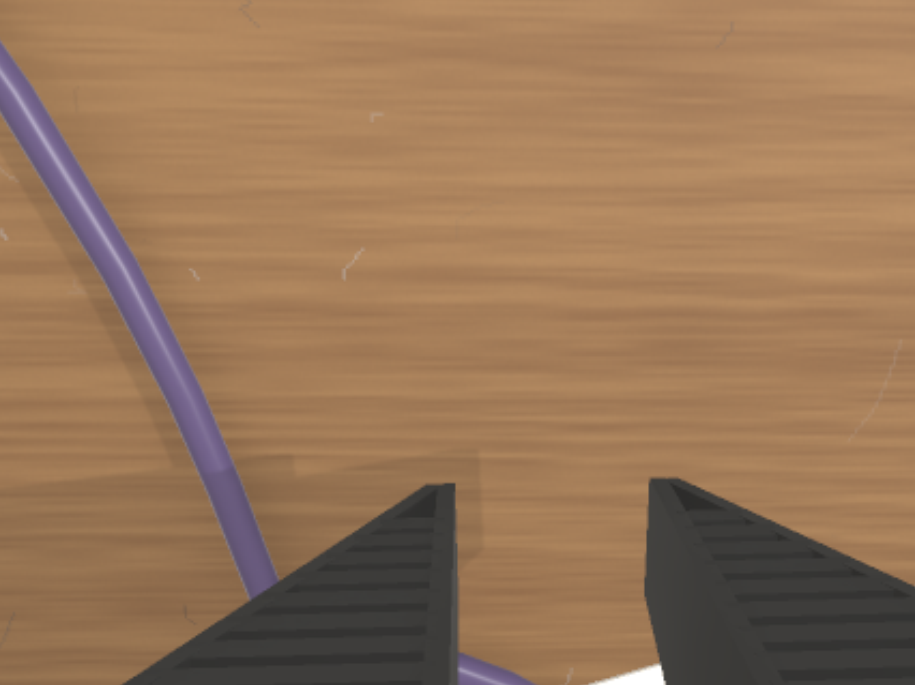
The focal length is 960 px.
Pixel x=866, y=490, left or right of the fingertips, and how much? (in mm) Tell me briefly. 53 mm right, roughly.
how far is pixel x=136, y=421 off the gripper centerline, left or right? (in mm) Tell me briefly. Maybe 60 mm left.
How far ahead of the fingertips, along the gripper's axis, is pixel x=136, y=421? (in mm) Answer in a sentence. It's 23 mm.
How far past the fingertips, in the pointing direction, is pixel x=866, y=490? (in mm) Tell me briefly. Close to 25 mm.
